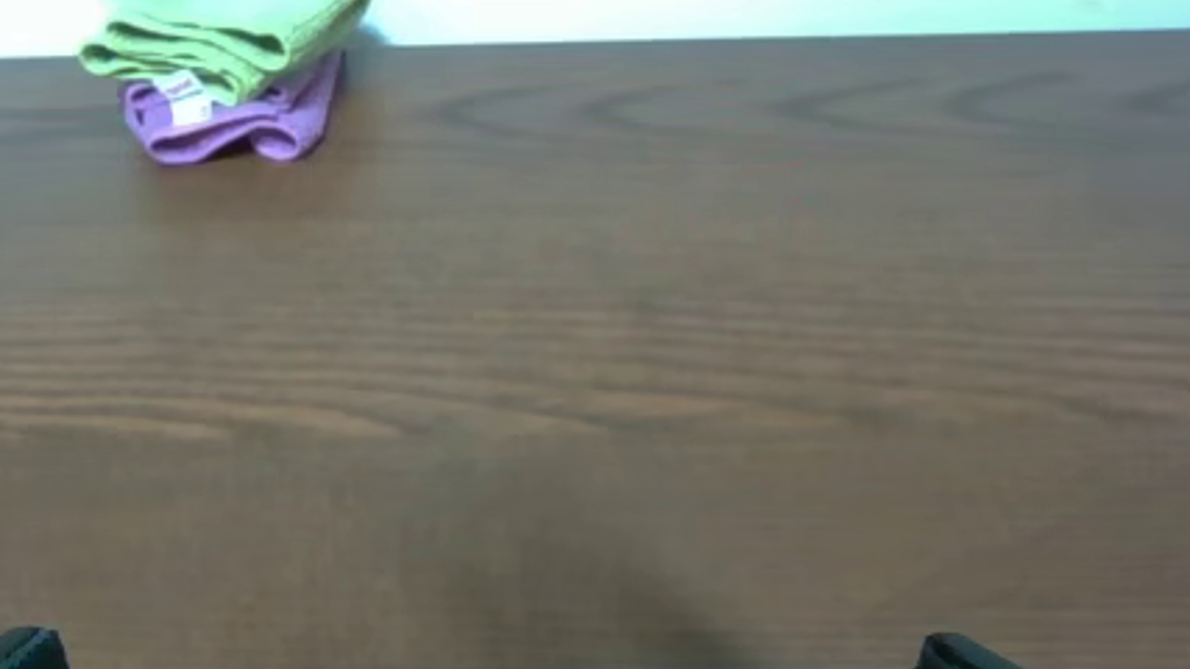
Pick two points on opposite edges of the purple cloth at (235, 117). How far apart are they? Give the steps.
True size: about 10.4 cm
Endpoints: (135, 132), (330, 103)
Apparent size = sqrt((330 - 135)^2 + (132 - 103)^2) = 197 px
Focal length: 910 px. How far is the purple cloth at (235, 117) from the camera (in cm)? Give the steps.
Distance = focal length * true size / apparent size = 910 * 10.4 / 197 = 48.0 cm
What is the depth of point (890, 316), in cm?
37.0
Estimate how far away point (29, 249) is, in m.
0.428
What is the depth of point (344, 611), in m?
0.272
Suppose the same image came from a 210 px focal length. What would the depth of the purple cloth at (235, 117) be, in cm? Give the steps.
Distance = focal length * true size / apparent size = 210 * 10.4 / 197 = 11.1 cm
